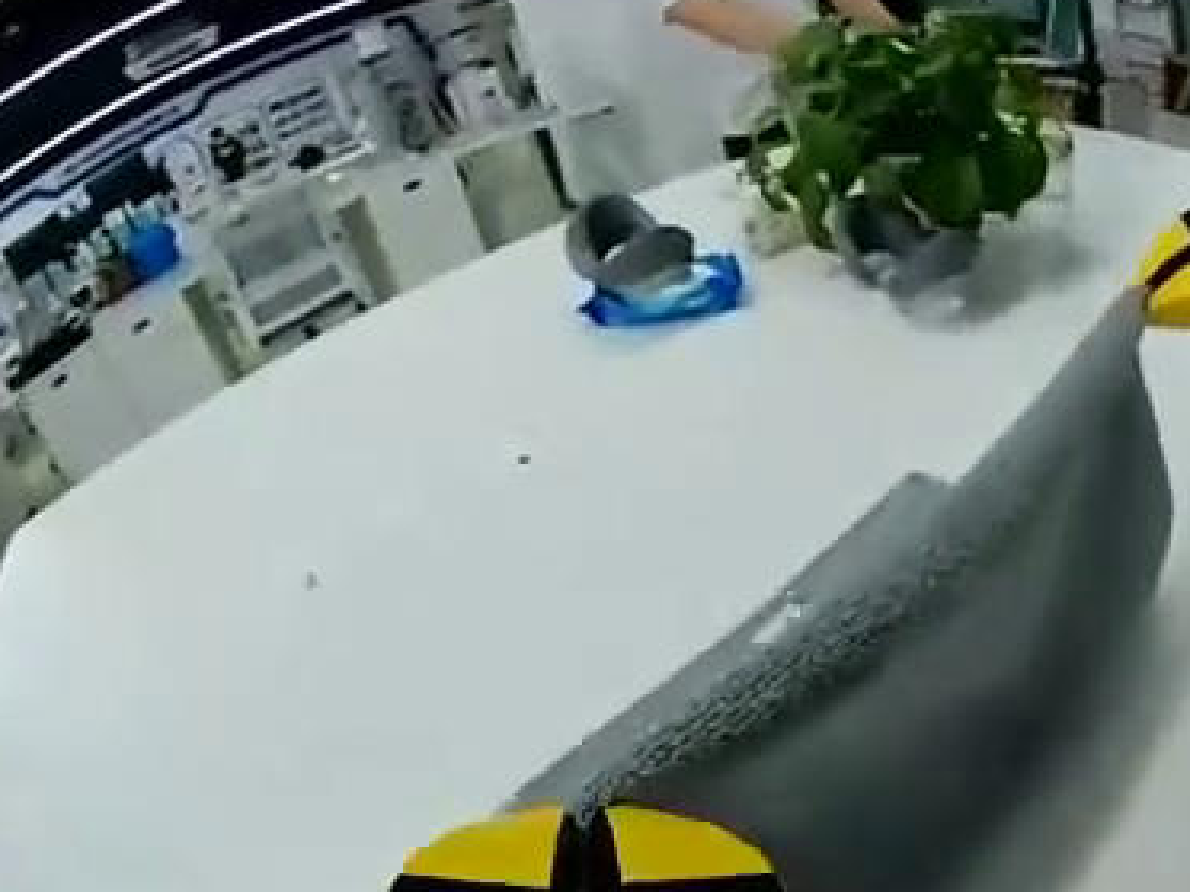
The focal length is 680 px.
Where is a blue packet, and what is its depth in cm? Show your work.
Location: (714, 289)
Edges: (580, 310), (743, 277)
Span in the image = sqrt((743 - 580)^2 + (310 - 277)^2) = 166 px
Real span ≈ 17.7 cm
Distance = focal length * real span / span in the image = 680 * 17.7 / 166 = 72.5 cm
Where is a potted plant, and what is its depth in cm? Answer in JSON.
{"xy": [900, 135], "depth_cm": 56.8}
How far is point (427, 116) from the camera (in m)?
2.95
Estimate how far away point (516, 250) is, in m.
1.02
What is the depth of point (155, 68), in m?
4.03
